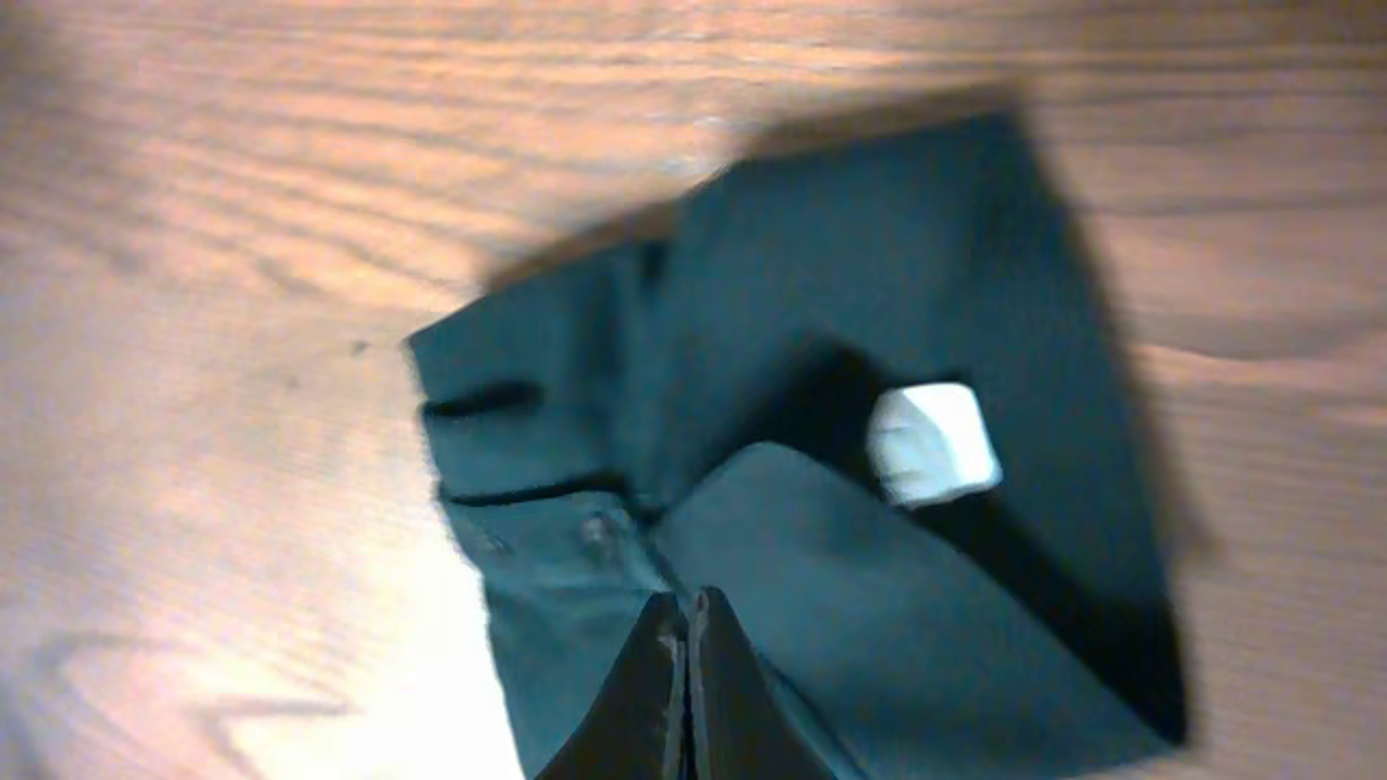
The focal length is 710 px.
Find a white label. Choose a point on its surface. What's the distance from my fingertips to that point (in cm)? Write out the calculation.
Where the fingertips would meet: at (685, 645), depth ≈ 9.5 cm
White label: at (937, 464), depth ≈ 18.4 cm
Ahead = object depth − fingertip depth = 18.4 − 9.5 = 8.9 cm
Right of the fingertips ≈ 6.6 cm
Down from the fingertips ≈ -1.4 cm
Total distance = √(ahead² + right² + down²) = √(8.9² + 6.6² + (-1.4)²) = 11.2 cm
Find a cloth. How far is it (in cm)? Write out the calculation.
Position in the image: (657, 382)
Edges: (478, 566), (1129, 418)
Span in the image = √((1129 − 478)² + (566 − 418)²) = 668 px
Real span ≈ 18.5 cm
Depth = focal length × real span ÷ span in the image = 710 × 18.5 ÷ 668 = 19.7 cm
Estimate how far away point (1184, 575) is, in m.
0.196
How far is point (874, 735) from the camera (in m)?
0.180
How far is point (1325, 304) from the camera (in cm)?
17.3
